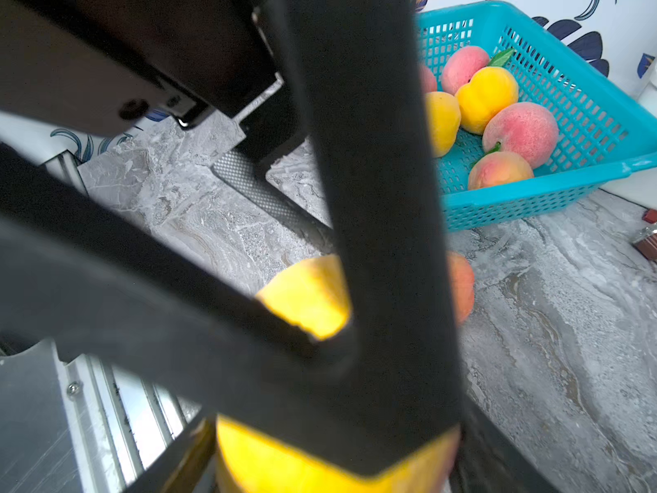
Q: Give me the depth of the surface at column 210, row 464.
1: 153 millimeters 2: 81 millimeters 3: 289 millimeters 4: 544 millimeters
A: 2: 81 millimeters
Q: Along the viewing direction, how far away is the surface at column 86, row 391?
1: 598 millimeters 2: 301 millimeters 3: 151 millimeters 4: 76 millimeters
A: 2: 301 millimeters
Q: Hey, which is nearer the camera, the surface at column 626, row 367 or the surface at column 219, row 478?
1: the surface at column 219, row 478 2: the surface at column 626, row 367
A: 1: the surface at column 219, row 478
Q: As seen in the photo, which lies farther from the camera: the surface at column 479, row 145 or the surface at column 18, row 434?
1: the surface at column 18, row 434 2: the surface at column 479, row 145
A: 2: the surface at column 479, row 145
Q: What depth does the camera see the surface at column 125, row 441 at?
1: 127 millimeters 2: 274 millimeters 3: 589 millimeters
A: 2: 274 millimeters
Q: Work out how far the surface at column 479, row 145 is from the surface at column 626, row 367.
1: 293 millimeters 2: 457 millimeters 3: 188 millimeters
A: 1: 293 millimeters
